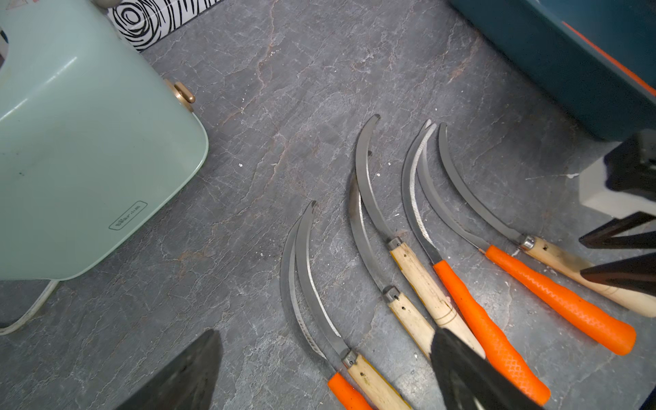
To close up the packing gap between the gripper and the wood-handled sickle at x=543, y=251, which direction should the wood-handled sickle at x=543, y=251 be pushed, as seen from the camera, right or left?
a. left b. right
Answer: a
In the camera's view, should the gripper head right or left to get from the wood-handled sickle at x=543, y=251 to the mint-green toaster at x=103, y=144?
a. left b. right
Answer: a
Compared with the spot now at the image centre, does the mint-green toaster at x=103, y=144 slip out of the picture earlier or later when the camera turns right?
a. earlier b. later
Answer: a
